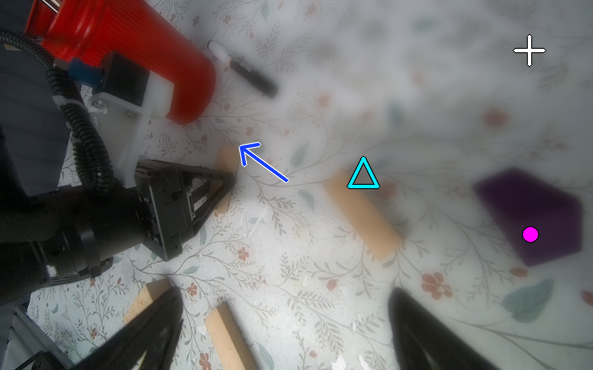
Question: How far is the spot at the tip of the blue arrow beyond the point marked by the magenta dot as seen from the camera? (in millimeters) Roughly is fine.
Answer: around 139 mm

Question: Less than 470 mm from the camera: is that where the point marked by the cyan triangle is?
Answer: yes

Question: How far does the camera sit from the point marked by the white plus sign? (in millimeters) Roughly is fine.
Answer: around 154 mm

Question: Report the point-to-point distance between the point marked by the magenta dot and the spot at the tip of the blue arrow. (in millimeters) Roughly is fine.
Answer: around 255 mm

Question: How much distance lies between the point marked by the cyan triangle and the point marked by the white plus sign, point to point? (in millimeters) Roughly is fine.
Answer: around 142 mm

